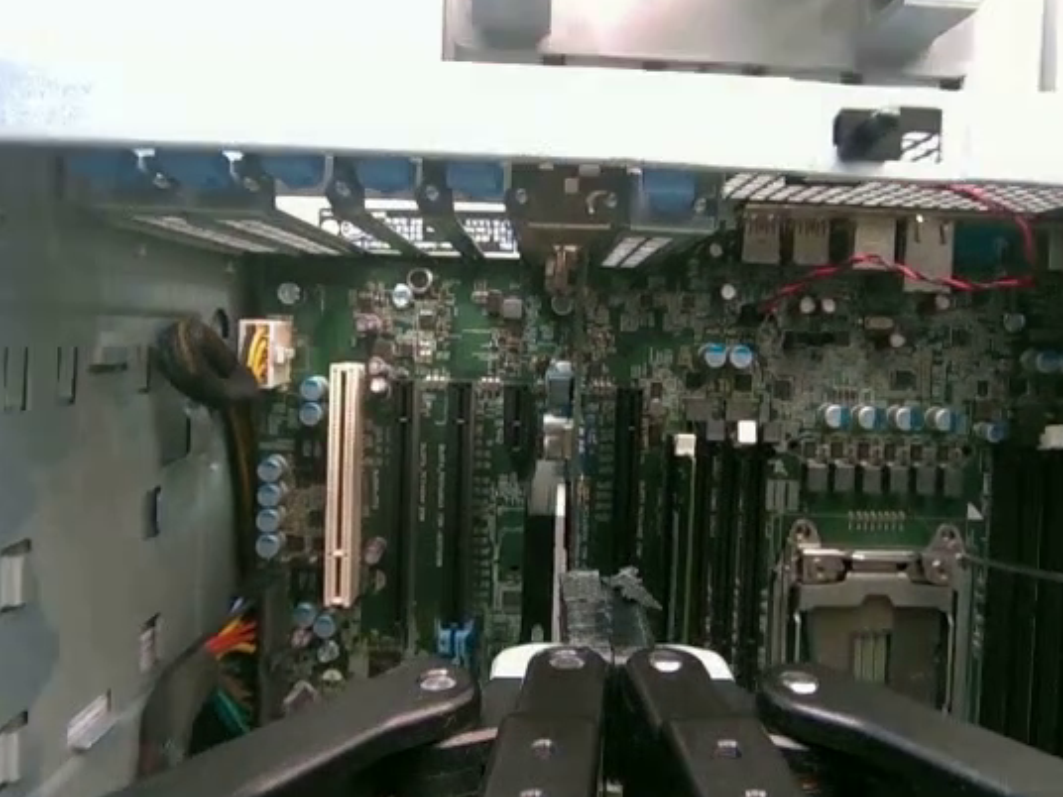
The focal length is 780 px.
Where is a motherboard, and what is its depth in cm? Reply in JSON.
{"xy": [732, 431], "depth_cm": 28.1}
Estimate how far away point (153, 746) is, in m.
0.219
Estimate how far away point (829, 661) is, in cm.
29.2
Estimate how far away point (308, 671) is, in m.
0.287
